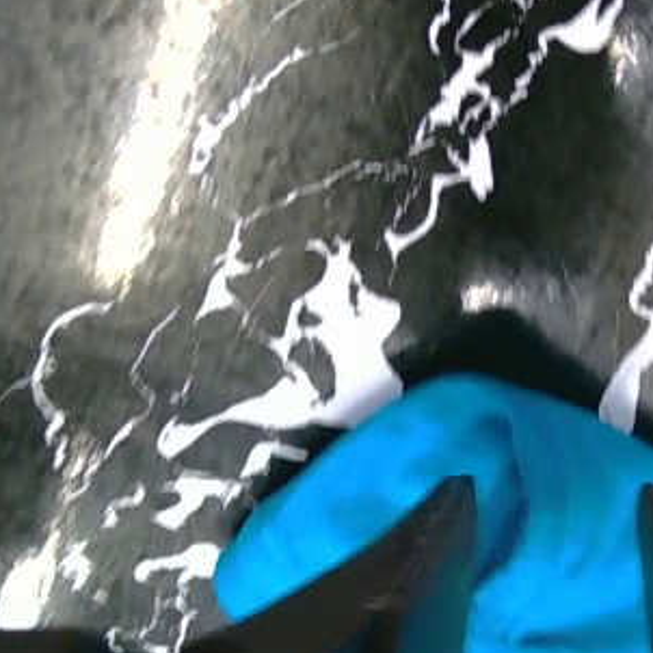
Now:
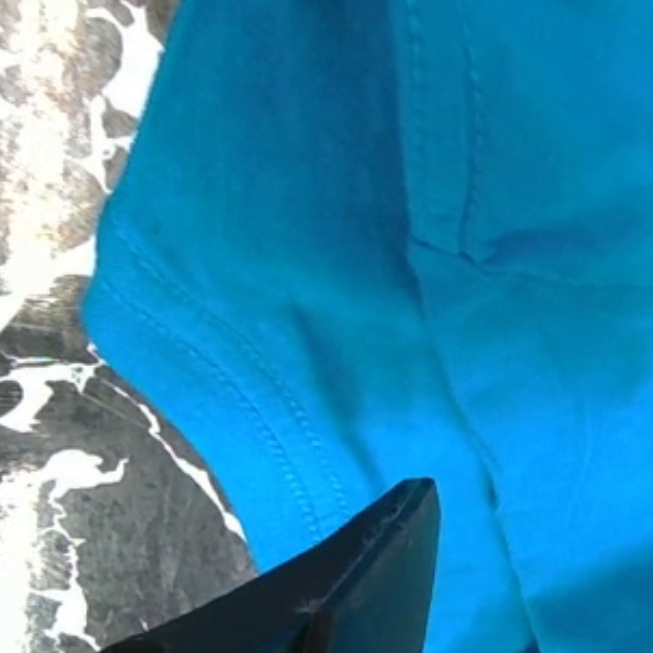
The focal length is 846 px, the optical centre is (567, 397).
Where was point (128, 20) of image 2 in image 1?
[335, 250]
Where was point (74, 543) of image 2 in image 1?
[187, 616]
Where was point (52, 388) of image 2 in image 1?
[205, 498]
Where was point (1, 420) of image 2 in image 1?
[157, 516]
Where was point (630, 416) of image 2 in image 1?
out of view
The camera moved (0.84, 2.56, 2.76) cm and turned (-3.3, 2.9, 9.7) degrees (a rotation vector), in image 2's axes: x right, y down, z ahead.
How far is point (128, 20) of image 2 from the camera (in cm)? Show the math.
Match in image 1: (335, 250)
Lens distortion: small
With the camera's turn undone = (335, 250) rotated by (3.3, -2.9, -9.7) degrees = (259, 243)
Parallax in y = 243 - 20 = 223 px
Pixels from centre = 243 - 397 = -154 px
Depth = (focal length * move down - pixels from centre * move ahead) / parallax = (846 * 2.56 - (-154) * 2.76) / 223 = (2165.76 - (-425.04)) / 223 = 2590.8 / 223 = 11.6 cm
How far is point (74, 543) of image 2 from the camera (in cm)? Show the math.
Match in image 1: (187, 616)
Lens distortion: small
With the camera's turn undone = (187, 616) rotated by (3.3, -2.9, -9.7) degrees = (180, 634)
Parallax in x = 180 - 74 = 106 px
Pixels from centre = 180 - 567 = -387 px
Depth = (focal length * move right - pixels from centre * move ahead) / parallax = (846 * 0.84 - (-387) * 2.76) / 106 = (710.64 - (-1068.12)) / 106 = 1778.76 / 106 = 16.8 cm
